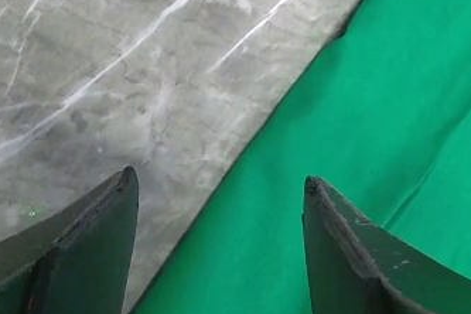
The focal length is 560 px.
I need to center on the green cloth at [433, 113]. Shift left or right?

right

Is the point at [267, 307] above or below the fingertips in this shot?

below

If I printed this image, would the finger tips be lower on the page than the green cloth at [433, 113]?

yes

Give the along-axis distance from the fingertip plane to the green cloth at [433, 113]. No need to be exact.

114 millimeters

